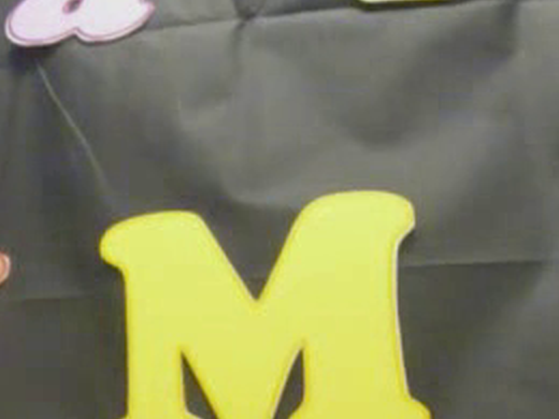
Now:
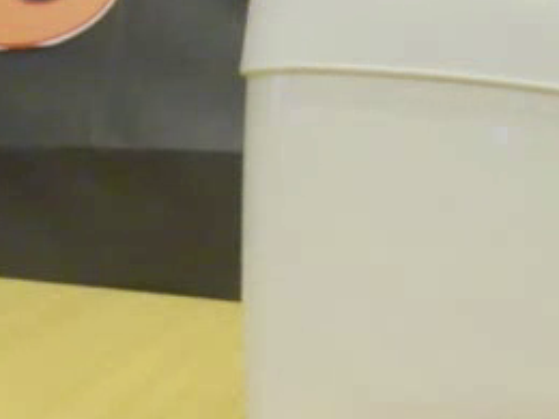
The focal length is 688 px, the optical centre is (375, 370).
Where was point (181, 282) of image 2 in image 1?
out of view
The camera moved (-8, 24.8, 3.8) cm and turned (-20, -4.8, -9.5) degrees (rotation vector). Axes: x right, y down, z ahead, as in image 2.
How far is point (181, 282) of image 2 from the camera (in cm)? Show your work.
Match in image 1: out of view, so can't triangulate
Depth by eye ≈ 79.2 cm
